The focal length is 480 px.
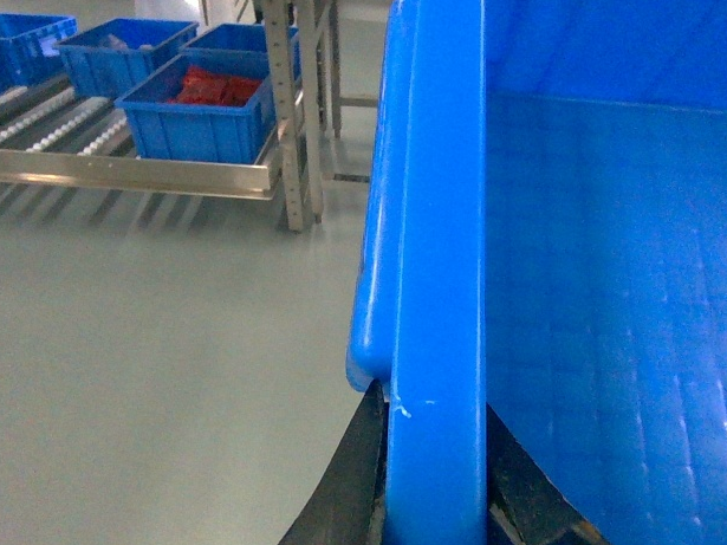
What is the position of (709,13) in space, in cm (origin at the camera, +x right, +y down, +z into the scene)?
(19.1, -14.3, 26.1)

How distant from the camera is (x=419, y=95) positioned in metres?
0.09

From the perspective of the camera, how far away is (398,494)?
66mm

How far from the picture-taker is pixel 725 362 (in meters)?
0.24

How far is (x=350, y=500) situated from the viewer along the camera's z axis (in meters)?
0.06

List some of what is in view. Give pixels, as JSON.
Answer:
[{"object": "roller shelf", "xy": [141, 170]}]

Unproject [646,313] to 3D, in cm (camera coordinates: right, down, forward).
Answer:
(15.0, 2.2, 24.8)

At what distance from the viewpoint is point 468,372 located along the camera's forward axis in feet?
0.24

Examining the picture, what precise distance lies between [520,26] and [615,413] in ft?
0.67

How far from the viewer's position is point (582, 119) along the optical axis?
272mm

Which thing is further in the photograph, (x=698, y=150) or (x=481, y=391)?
(x=698, y=150)

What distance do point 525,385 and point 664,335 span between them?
0.278 ft

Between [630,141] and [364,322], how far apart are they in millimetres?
256

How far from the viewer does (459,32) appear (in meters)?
0.10

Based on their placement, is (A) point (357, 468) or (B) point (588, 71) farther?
(B) point (588, 71)

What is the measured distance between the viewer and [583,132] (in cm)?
26.9

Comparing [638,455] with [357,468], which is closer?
[357,468]

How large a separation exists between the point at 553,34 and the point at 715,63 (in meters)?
0.10
